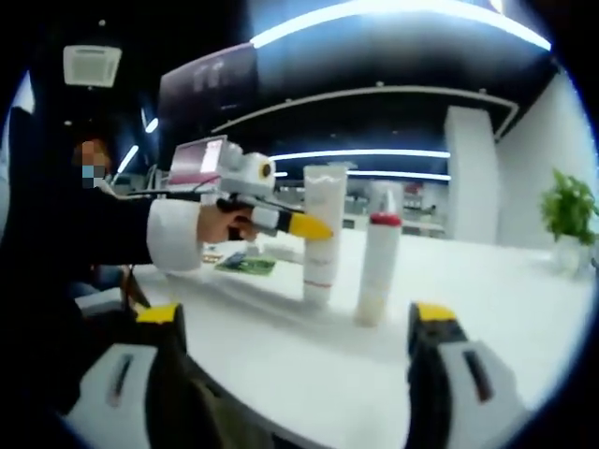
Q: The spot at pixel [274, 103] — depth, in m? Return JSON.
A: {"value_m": 3.12}
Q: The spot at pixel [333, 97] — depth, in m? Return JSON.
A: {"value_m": 2.77}
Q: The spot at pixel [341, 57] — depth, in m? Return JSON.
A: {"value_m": 1.80}
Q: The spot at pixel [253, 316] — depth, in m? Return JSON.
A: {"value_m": 0.21}
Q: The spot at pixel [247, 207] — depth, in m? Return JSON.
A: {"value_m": 0.25}
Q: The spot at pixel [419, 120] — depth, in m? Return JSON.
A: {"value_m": 2.73}
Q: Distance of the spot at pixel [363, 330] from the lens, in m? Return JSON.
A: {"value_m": 0.19}
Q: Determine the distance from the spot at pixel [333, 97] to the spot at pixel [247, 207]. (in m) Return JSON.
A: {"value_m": 3.32}
